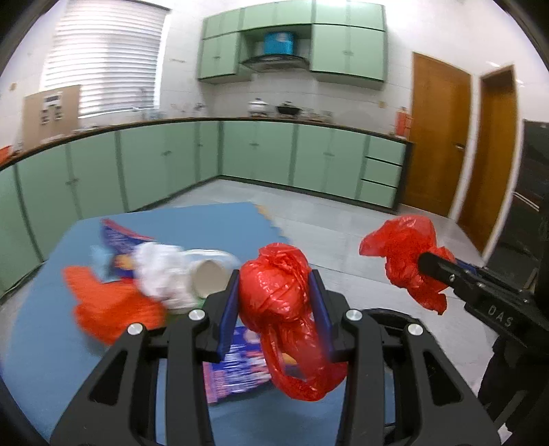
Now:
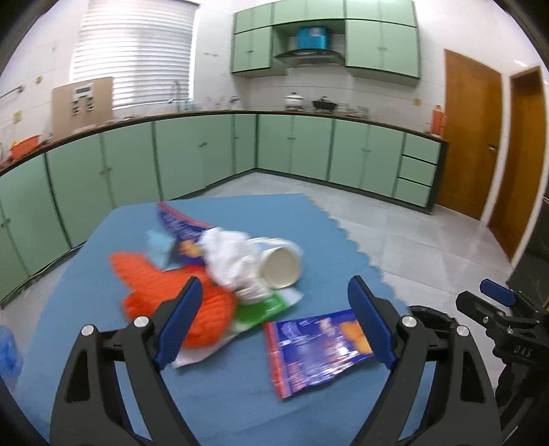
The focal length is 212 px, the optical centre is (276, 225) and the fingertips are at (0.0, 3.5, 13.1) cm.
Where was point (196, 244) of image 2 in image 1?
[131, 257]
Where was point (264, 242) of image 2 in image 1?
[198, 254]
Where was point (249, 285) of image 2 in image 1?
[176, 296]
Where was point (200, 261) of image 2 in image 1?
[132, 274]
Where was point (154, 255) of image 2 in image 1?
[97, 268]
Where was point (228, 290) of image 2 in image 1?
[154, 300]
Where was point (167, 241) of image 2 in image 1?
[106, 255]
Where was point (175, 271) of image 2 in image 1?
[112, 283]
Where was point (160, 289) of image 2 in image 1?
[99, 299]
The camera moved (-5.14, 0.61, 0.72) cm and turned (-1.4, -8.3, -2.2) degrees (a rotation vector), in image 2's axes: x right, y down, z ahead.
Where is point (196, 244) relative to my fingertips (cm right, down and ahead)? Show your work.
In image 1: (131, 257)
Lens distortion: too large to triangulate
Depth by eye ≈ 20.9 cm
Right of the camera ≈ -8.3 cm
Down from the camera ≈ 2.0 cm
From the fingertips = (right, down, depth) - fingertips = (-8.3, 2.0, 20.9) - (0.0, 3.5, 13.1) = (-8.3, -1.5, 7.8) cm
Is that point where the fingertips would close? no
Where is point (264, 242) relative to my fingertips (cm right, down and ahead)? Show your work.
In image 1: (198, 254)
Lens distortion: too large to triangulate
Depth by eye ≈ 27.9 cm
Right of the camera = (x - centre x) · depth / focal length = (264 - 276) · 27.9 / 212 = -1.6 cm
Down from the camera = (y - centre y) · depth / focal length = (242 - 225) · 27.9 / 212 = 2.2 cm
From the fingertips = (right, down, depth) - fingertips = (-1.6, 2.2, 27.9) - (0.0, 3.5, 13.1) = (-1.6, -1.3, 14.8) cm
Is that point where the fingertips would close? no
